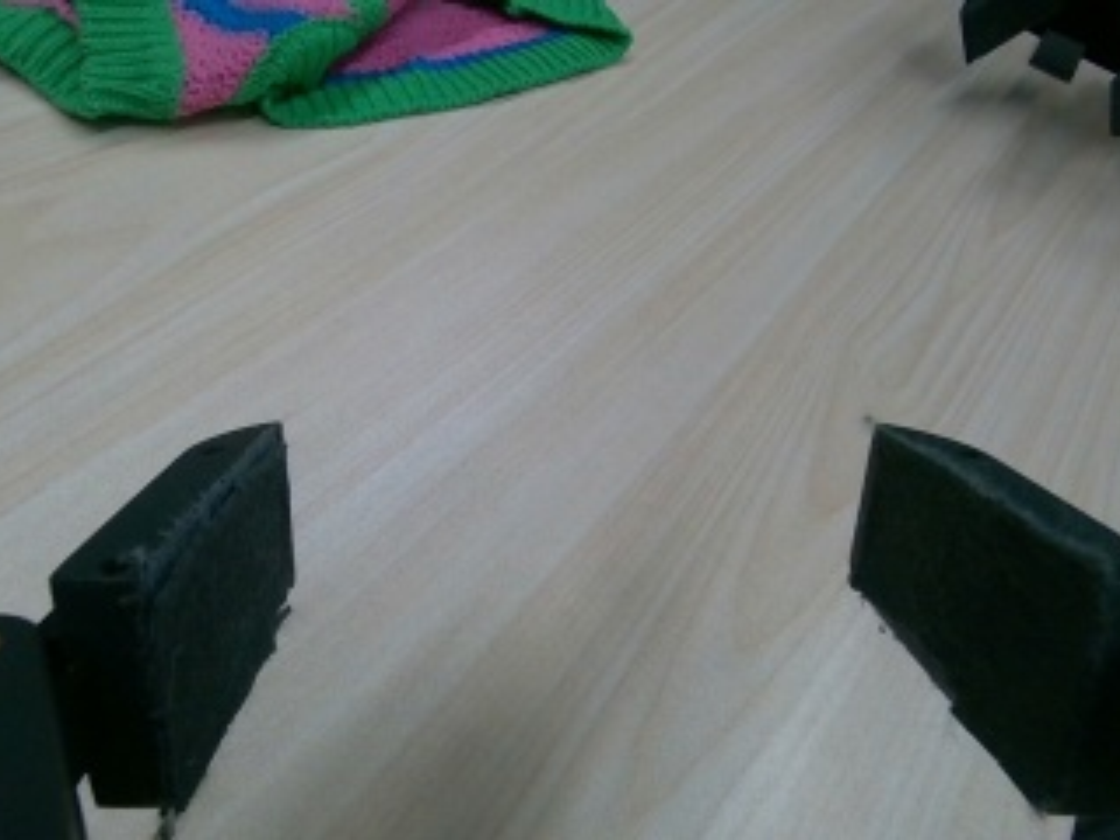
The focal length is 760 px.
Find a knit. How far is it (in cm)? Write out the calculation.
Location: (323, 61)
Endpoints: (8, 63), (607, 63)
Apparent size = 607 - 8 = 599 px
True size ≈ 18.9 cm
Depth = focal length * true size / apparent size = 760 * 18.9 / 599 = 24.0 cm
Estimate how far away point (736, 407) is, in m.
0.192
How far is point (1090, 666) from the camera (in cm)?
6.4
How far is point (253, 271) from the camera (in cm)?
18.7
